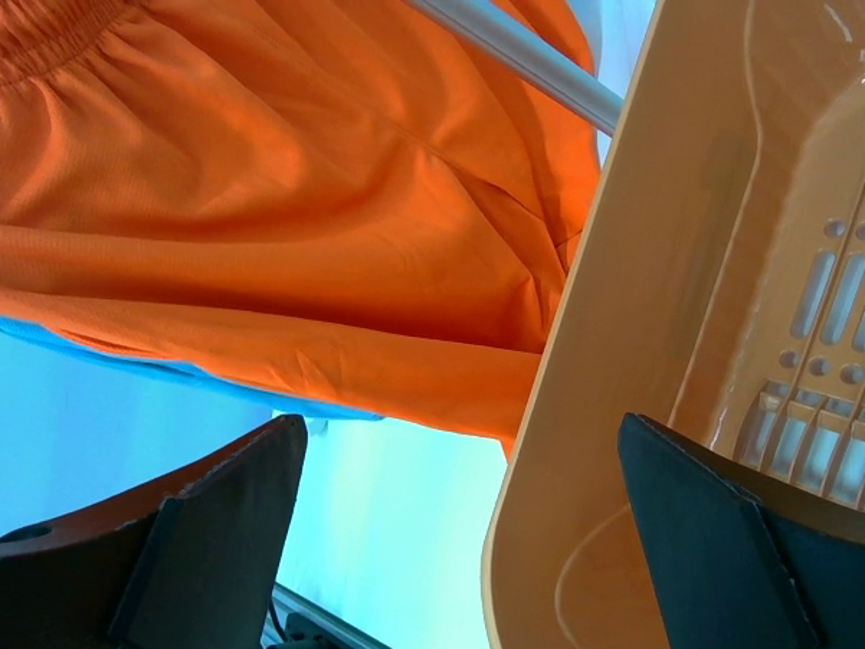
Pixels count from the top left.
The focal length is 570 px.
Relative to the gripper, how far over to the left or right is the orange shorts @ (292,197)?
Around 0.095 m to the left.

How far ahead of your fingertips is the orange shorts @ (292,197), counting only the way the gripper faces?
Approx. 0.190 m.

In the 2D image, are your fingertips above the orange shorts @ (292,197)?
No.

